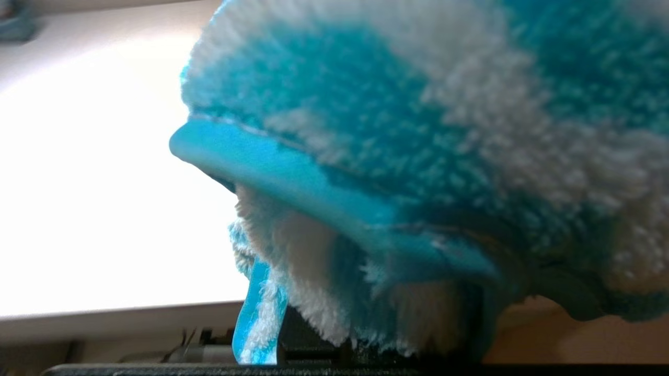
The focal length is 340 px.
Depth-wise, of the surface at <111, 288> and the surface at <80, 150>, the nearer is the surface at <111, 288>.
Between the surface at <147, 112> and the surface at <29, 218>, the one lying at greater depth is the surface at <147, 112>.
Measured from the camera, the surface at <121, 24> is 60.3 cm away.
